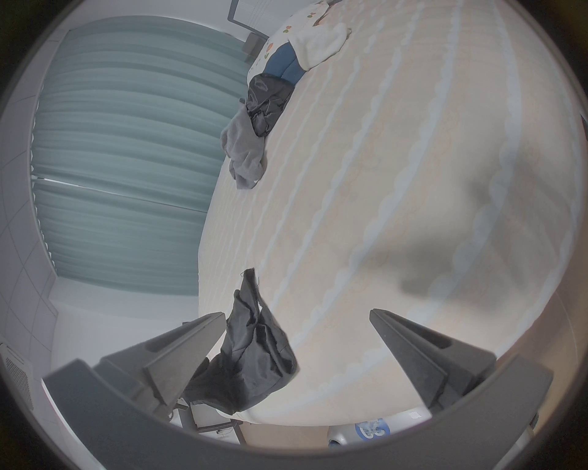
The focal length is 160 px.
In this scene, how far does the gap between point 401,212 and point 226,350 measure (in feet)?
1.794

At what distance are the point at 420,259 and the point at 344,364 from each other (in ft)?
0.419

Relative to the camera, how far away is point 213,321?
2.95 inches

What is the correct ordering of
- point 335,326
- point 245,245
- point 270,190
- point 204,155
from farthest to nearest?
1. point 204,155
2. point 245,245
3. point 270,190
4. point 335,326

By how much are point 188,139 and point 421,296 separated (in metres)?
1.714

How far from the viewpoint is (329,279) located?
0.568 feet

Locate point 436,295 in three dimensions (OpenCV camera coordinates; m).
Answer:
(0.104, 0.043, 0.088)

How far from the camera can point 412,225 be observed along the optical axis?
111 millimetres

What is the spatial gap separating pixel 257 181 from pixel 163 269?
2256 millimetres

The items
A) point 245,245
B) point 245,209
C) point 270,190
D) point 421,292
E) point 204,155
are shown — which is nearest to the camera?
point 421,292

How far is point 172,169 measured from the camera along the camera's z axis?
1.200 m

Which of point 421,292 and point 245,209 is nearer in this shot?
point 421,292

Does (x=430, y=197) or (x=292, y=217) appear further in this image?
(x=292, y=217)

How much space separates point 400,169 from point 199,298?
4.259 ft

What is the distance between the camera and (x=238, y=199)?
1.683ft

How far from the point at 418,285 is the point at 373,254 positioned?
0.047 meters

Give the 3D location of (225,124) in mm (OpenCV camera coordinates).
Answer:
(-618, -1002, 1176)

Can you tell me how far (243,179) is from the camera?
0.428 metres

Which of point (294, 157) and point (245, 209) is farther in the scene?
point (245, 209)

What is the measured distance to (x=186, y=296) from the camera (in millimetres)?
2220

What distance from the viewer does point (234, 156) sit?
1.186ft

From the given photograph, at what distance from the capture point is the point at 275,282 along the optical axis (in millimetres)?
260

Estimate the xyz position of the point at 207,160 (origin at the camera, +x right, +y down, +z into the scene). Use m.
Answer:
(-0.824, -0.716, 1.305)
